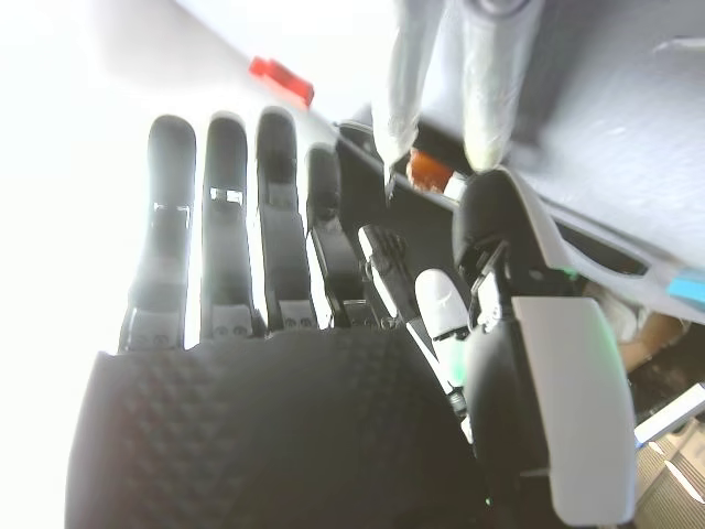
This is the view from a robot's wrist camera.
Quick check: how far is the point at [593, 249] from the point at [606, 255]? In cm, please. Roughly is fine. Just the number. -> 1
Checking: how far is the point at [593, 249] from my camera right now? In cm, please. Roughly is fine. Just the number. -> 29
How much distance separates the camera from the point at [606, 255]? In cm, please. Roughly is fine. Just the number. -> 29
